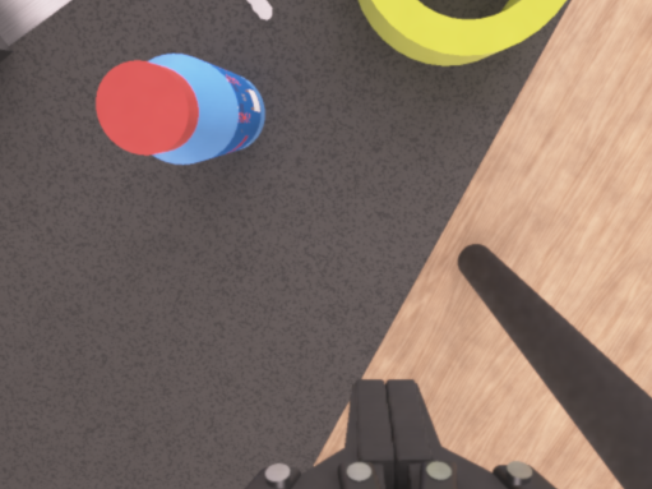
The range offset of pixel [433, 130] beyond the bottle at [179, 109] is 12.0 centimeters.
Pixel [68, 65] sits 29.4 centimeters from the camera.
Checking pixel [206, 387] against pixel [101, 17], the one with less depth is pixel [101, 17].
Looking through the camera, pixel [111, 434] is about 34.8 centimeters away.
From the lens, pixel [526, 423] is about 138.2 centimeters away.
